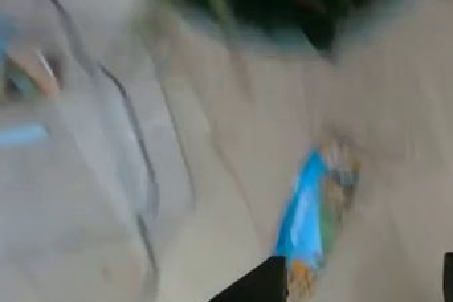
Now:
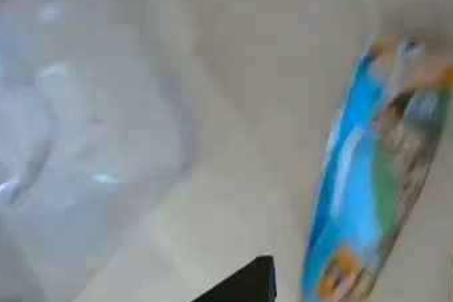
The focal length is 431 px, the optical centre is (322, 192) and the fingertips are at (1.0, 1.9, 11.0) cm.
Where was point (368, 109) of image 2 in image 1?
[316, 176]
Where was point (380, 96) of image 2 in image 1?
[324, 170]
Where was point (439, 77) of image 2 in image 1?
[354, 163]
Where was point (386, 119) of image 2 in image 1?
[327, 183]
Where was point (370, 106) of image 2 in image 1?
[317, 174]
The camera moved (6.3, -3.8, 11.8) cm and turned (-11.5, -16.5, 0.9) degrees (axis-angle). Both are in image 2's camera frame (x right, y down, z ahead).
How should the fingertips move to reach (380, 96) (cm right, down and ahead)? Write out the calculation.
In image 1: (324, 170)
Lens distortion: small
Without the rotation = (324, 170) rotated by (11.5, 16.5, -0.9) degrees = (453, 76)
Disparity in x = 453 - 380 = 73 px
Pixels from centre = 453 - 322 = 131 px
Depth = (focal length * move right - pixels from centre * move ahead) / disparity = (431 * 6.3 - 131 * 11.8) / 73 = (2715.3 - 1545.8) / 73 = 1169.5 / 73 = 16.0 cm
Right of the camera = (x - centre x) * depth / focal length = (380 - 322) * 16.0 / 431 = 2.2 cm
Down from the camera = (y - centre y) * depth / focal length = (96 - 192) * 16.0 / 431 = -3.6 cm
Offset = (right, down, depth) - fingertips = (2.2, -3.6, 16.0) - (1.0, 1.9, 11.0) = (1.2, -5.5, 5.0) cm
Would the fingertips close on that exact spot? no
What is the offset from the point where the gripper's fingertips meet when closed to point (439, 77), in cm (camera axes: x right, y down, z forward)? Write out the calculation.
In image 1: (354, 163)
Lens distortion: small
Without the rotation = (354, 163) rotated by (11.5, 16.5, -0.9) degrees = (488, 66)
Disparity in x = 488 - 439 = 49 px
Pixels from centre = 488 - 322 = 166 px
Depth = (focal length * move right - pixels from centre * move ahead) / disparity = (431 * 6.3 - 166 * 11.8) / 49 = (2715.3 - 1958.8) / 49 = 756.5 / 49 = 15.4 cm
Right of the camera = (x - centre x) * depth / focal length = (439 - 322) * 15.4 / 431 = 4.2 cm
Down from the camera = (y - centre y) * depth / focal length = (77 - 192) * 15.4 / 431 = -4.1 cm
Offset = (right, down, depth) - fingertips = (4.2, -4.1, 15.4) - (1.0, 1.9, 11.0) = (3.2, -6.0, 4.4) cm
Would the fingertips close on that exact spot? no
